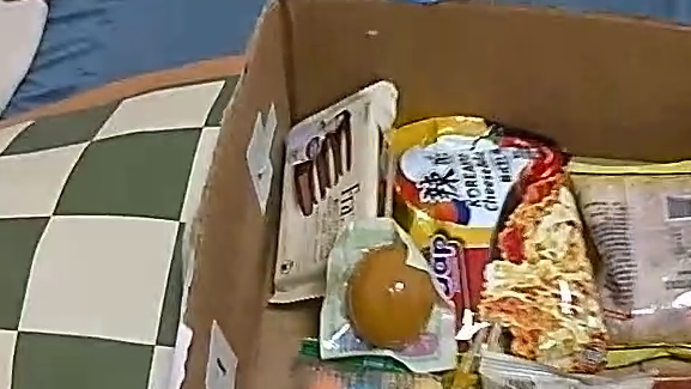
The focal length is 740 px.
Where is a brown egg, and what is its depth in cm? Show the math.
Position in the image: (388, 295)
Edge pixels: (357, 264), (420, 333)
Size in pixels = sqrt((420 - 357)^2 + (333 - 264)^2) = 93 px
Real size ≈ 4.0 cm
Distance = focal length * real size / size in pixels = 740 * 4.0 / 93 = 31.8 cm
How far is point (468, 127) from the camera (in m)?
0.416
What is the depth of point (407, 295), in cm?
31.6
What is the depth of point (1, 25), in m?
0.938
